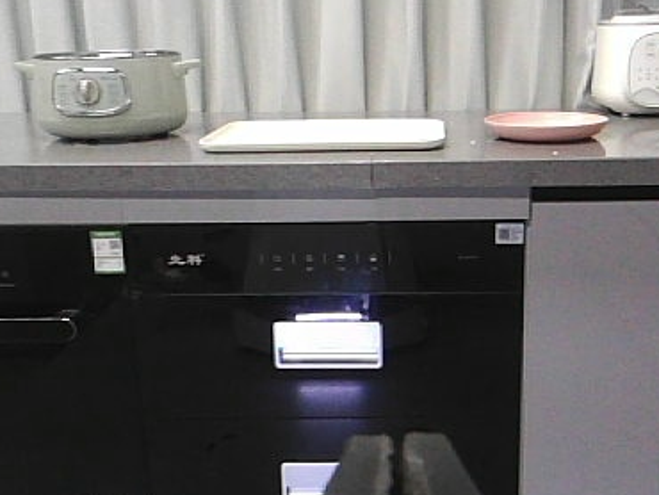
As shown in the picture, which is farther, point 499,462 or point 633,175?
point 499,462

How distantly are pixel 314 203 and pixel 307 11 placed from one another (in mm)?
701

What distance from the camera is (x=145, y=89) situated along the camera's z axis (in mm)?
1451

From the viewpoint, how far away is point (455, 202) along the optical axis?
4.074ft

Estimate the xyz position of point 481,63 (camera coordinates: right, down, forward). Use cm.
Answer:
(30.9, -37.4, 178.5)

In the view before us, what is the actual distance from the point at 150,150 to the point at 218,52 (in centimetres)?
52.3

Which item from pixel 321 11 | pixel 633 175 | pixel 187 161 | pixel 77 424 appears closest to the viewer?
pixel 633 175

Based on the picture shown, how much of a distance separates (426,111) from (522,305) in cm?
68.0

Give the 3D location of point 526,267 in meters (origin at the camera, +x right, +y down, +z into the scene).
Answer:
(0.284, 0.030, 1.256)

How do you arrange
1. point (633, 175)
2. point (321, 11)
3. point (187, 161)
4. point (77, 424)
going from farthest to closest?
point (321, 11)
point (77, 424)
point (187, 161)
point (633, 175)

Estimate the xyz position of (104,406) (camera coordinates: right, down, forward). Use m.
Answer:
(-0.346, 0.248, 1.388)

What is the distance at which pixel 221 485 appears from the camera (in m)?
1.410

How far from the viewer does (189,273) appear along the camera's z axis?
1317 mm

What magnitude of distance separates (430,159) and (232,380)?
454 mm

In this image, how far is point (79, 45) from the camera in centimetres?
190.9

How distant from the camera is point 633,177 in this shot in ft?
3.919

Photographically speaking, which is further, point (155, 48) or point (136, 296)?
point (155, 48)

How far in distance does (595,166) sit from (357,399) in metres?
0.497

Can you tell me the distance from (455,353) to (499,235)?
7.60 inches

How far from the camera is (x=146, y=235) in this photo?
4.293 ft

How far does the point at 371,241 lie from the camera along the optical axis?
50.12 inches

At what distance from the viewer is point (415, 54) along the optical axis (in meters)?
1.791

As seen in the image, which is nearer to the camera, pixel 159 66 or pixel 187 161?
pixel 187 161
